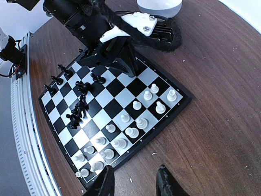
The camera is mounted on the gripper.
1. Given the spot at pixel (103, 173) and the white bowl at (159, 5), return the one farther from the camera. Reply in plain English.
Looking at the spot at pixel (103, 173) and the white bowl at (159, 5), the one further back is the white bowl at (159, 5).
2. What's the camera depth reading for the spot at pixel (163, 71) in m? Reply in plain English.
From the lens, the spot at pixel (163, 71) is about 0.289 metres away.
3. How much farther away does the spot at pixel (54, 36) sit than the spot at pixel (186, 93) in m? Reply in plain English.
Subtracting the depth of the spot at pixel (186, 93) from that of the spot at pixel (54, 36) gives 0.197 metres.
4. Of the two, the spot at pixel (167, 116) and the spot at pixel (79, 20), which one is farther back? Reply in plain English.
Of the two, the spot at pixel (167, 116) and the spot at pixel (79, 20), the farther is the spot at pixel (167, 116).
